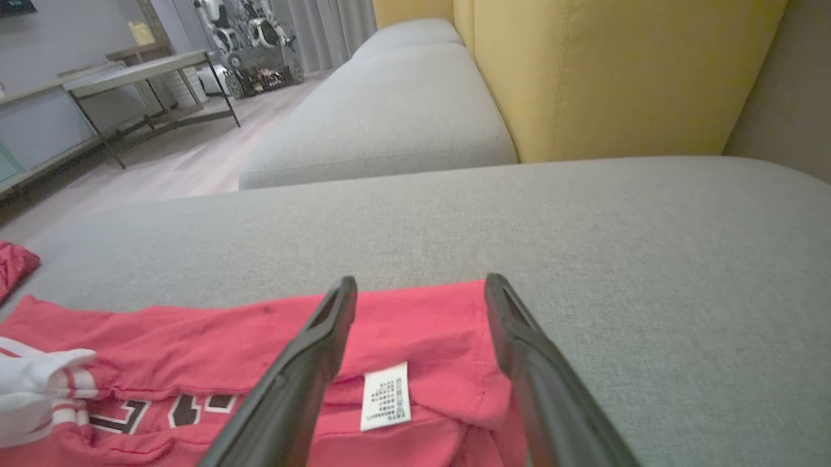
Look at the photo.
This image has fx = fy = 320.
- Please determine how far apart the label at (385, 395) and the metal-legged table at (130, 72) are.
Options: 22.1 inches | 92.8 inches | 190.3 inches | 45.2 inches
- 92.8 inches
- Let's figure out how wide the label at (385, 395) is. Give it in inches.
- 1.0 inches
